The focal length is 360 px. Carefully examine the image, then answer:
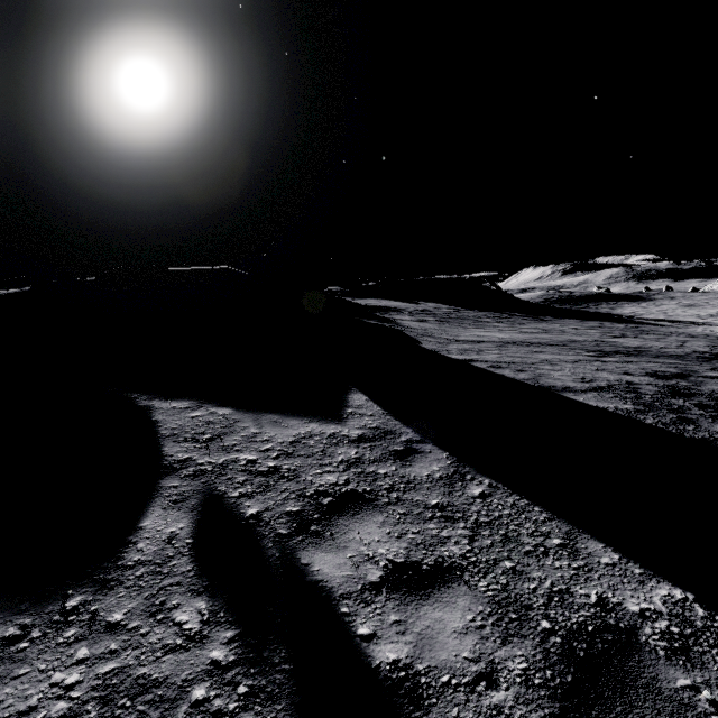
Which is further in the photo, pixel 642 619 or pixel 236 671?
pixel 642 619

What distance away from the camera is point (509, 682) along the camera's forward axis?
2.02 meters

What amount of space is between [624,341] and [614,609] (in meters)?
18.8

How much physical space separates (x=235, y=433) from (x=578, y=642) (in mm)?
4141

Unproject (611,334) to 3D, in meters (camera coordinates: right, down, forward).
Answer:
(14.13, -1.35, 20.05)

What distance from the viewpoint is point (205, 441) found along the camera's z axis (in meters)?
4.66

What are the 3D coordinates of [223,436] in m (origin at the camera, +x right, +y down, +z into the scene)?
(-1.81, 1.04, 4.80)

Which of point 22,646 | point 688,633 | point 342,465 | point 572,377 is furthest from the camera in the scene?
point 572,377

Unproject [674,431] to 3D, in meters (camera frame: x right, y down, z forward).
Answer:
(5.33, 1.22, 6.06)

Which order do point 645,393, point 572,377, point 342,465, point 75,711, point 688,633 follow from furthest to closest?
point 572,377 > point 645,393 > point 342,465 > point 688,633 > point 75,711

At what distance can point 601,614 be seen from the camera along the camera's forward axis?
248 centimetres

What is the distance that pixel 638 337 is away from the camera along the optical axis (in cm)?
1978

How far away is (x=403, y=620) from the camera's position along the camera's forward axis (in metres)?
2.35

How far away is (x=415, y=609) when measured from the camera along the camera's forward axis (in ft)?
7.98

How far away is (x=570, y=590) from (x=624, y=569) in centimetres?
63

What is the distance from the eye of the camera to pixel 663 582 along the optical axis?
2.79 metres

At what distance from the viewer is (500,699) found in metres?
1.93

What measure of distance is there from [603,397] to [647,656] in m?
6.70

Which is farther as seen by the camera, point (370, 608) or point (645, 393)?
point (645, 393)

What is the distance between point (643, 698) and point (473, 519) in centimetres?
154

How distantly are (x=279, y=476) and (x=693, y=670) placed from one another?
3430mm

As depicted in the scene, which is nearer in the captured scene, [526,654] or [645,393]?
[526,654]

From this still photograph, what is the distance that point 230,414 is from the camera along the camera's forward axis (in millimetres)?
5582
